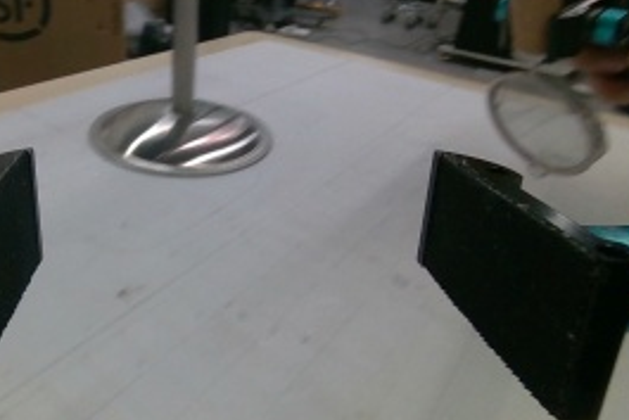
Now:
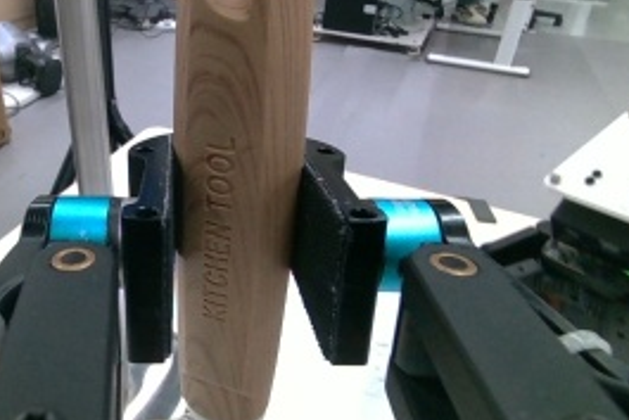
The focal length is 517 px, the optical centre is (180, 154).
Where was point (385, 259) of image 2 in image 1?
on the gripper
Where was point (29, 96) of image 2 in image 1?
hidden
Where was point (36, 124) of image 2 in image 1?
hidden
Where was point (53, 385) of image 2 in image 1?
on the gripper
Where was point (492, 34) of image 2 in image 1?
out of view
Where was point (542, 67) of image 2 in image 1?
out of view
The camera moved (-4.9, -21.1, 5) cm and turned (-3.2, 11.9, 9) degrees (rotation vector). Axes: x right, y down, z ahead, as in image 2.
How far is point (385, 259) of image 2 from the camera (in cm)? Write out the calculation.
Same point in image 1: it moves with the camera, so can't triangulate
Depth by eye: about 8.1 cm
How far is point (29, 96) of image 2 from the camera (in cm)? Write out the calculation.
Same point in image 1: hidden, so can't triangulate
Depth by eye: about 238.1 cm
